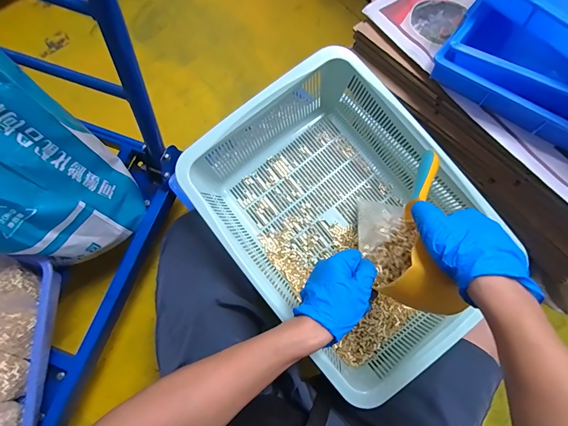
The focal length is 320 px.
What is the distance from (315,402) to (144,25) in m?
1.02

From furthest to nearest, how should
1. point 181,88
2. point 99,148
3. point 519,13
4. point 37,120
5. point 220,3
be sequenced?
point 220,3 > point 181,88 > point 99,148 > point 37,120 > point 519,13

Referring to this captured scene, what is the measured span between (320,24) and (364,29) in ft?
1.53

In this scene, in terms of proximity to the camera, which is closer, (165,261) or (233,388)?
(233,388)

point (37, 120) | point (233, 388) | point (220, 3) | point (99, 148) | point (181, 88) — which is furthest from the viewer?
point (220, 3)

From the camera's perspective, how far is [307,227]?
0.54m

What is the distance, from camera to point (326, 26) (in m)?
0.96

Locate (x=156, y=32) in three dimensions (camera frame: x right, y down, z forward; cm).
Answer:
(-36.4, -51.3, 91.9)

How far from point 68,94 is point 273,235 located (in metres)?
0.65

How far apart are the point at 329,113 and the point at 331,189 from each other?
0.443 feet

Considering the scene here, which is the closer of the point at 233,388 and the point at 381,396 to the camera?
the point at 233,388

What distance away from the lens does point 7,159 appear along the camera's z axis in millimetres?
464

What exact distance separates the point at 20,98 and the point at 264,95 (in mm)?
340

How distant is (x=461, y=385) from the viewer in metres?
0.43

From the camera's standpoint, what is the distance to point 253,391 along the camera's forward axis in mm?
316

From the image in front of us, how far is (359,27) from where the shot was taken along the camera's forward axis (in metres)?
0.56

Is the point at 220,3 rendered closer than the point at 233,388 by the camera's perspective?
No

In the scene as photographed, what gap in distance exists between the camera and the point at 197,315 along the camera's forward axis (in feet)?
1.52

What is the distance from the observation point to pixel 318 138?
22.44 inches

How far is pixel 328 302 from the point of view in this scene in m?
0.34

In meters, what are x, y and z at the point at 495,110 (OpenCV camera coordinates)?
(0.303, -0.147, 0.463)

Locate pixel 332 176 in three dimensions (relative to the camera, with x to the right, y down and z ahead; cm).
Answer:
(8.4, -6.4, 56.3)
